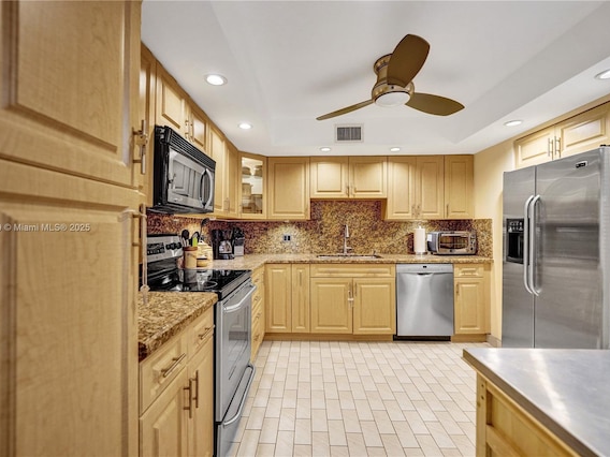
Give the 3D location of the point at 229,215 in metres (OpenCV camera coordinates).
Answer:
(-0.81, -0.14, 3.12)

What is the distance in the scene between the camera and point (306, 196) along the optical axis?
3.76 metres

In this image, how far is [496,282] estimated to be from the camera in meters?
3.27

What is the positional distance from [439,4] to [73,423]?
225cm

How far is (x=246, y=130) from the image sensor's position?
2.86m

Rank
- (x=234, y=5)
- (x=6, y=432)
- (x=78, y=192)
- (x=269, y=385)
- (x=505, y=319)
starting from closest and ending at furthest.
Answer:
(x=6, y=432) < (x=78, y=192) < (x=234, y=5) < (x=269, y=385) < (x=505, y=319)

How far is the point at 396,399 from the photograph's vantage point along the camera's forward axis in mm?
2215

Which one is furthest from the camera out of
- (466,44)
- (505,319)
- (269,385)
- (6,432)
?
(505,319)

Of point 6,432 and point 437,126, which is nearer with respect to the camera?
point 6,432

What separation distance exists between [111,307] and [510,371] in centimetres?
97

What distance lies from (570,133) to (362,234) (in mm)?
2244

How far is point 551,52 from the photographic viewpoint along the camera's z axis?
2.03m

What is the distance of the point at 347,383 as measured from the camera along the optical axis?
8.00 feet

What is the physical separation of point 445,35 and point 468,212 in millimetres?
2367

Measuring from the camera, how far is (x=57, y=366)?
0.50 meters

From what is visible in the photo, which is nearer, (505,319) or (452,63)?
(452,63)

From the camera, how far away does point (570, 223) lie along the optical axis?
2179 mm

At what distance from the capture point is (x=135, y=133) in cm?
76

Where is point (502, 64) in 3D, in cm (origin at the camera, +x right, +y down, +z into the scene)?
(146, -122, 227)

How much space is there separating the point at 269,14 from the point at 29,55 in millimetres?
1554

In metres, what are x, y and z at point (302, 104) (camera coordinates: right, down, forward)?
(-0.03, -1.22, 2.94)

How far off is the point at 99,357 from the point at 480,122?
3.27 meters

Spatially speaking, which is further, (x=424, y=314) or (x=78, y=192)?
(x=424, y=314)
